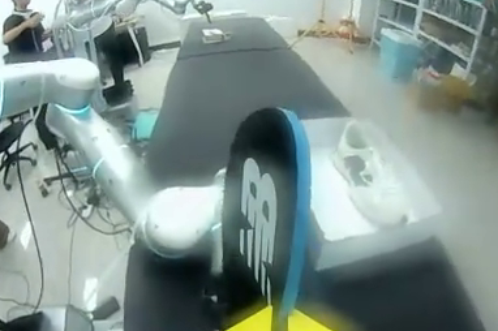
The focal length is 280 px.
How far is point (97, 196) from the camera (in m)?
1.631
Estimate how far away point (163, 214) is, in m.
0.394
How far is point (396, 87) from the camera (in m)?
2.986
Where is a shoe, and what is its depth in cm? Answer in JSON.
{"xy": [377, 194], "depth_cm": 58.5}
